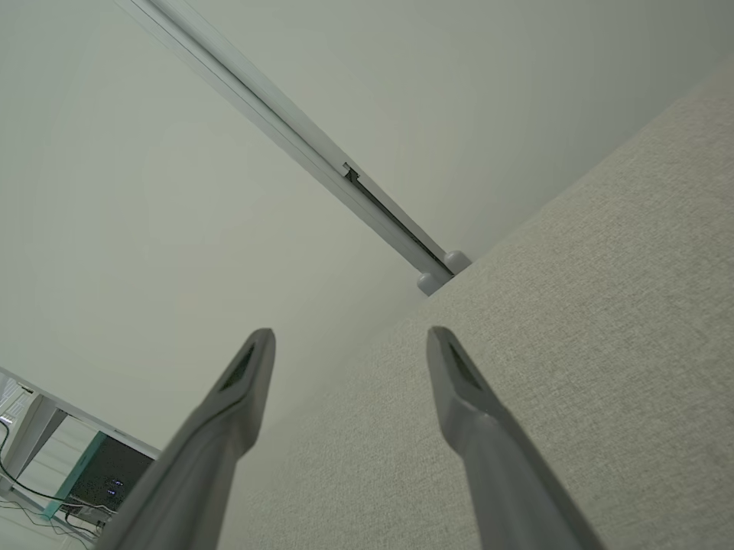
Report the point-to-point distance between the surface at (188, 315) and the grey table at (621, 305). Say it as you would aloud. eighty-two centimetres
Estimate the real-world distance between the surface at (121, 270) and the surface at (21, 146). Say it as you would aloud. twenty-eight centimetres
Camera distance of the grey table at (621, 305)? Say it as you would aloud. twenty-three centimetres
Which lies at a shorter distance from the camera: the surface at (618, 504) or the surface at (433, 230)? the surface at (618, 504)
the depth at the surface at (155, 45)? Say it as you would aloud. sixty centimetres
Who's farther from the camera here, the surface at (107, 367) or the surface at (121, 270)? the surface at (107, 367)
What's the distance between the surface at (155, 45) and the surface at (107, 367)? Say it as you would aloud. seventy-six centimetres
